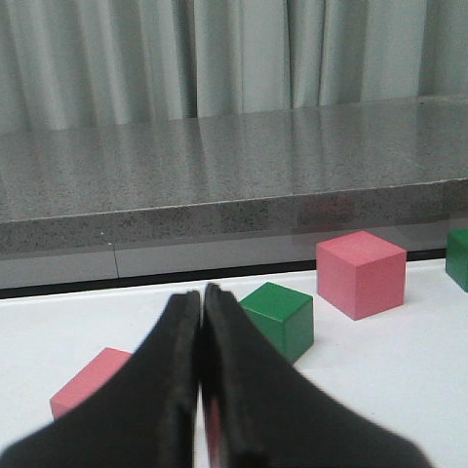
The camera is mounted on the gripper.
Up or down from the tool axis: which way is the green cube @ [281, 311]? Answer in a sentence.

Move the gripper down.

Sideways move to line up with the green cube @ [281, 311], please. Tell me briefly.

0.071 m to the right, more or less.

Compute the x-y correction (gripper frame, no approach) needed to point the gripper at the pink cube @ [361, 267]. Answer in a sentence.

You'd move 0.152 m to the right and 0.130 m down.

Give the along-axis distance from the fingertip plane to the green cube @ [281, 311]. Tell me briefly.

About 0.246 m along the axis.

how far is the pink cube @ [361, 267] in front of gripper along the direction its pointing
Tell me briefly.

0.299 m forward.

